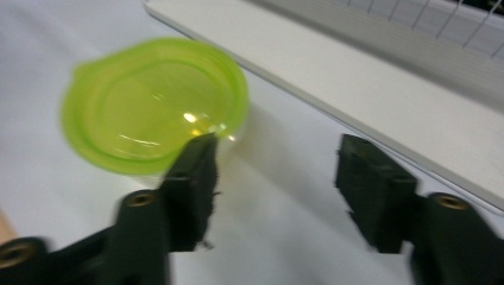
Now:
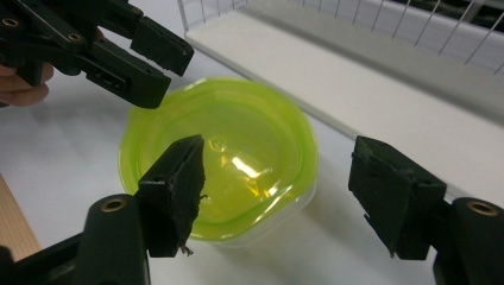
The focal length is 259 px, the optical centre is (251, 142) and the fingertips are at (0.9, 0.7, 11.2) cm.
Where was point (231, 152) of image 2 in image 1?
[173, 102]
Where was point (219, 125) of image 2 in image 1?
[164, 81]
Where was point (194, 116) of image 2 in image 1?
[141, 74]
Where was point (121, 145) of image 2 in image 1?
[64, 96]
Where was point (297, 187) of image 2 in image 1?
[230, 126]
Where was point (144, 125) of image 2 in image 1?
[90, 80]
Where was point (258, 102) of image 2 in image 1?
[199, 58]
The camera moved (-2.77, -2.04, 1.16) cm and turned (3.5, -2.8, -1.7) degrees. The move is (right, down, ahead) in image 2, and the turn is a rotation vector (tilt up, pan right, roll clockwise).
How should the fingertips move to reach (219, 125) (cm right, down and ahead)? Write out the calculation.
In image 1: (164, 81)
Lens distortion: small
Without the rotation = (164, 81) rotated by (-3.5, 2.8, 1.7) degrees = (180, 96)
Parallax in x = 180 - 219 = -39 px
Pixels from centre = 180 - 251 = -71 px
Depth = (focal length × move right - pixels from centre × move ahead) / parallax = (259 × (-2.77) - (-71) × 1.16) / (-39) = (-717.43 - (-82.36)) / (-39) = -635.07 / (-39) = 16.3 cm
Right of the camera = (x - centre x) × depth / focal length = (219 - 251) × 16.3 / 259 = -2.0 cm
Down from the camera = (y - centre y) × depth / focal length = (125 - 142) × 16.3 / 259 = -1.1 cm
From the fingertips = (right, down, depth) - fingertips = (-2.0, -1.1, 16.3) - (0.9, 0.7, 11.2) = (-2.9, -1.8, 5.1) cm
Between the fingers? no
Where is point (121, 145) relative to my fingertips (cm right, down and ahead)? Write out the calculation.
In image 1: (64, 96)
Lens distortion: small
Without the rotation = (64, 96) rotated by (-3.5, 2.8, 1.7) degrees = (85, 108)
Parallax in y = 108 - 145 = -37 px
Pixels from centre = 108 - 142 = -34 px
Depth = (focal length × move down - pixels from centre × move ahead) / parallax = (259 × (-2.04) - (-34) × 1.16) / (-37) = (-528.36 - (-39.44)) / (-37) = -488.92 / (-37) = 13.2 cm
Right of the camera = (x - centre x) × depth / focal length = (121 - 251) × 13.2 / 259 = -6.6 cm
Down from the camera = (y - centre y) × depth / focal length = (145 - 142) × 13.2 / 259 = 0.2 cm
From the fingertips = (right, down, depth) - fingertips = (-6.6, 0.2, 13.2) - (0.9, 0.7, 11.2) = (-7.5, -0.5, 2.0) cm
Between the fingers? no
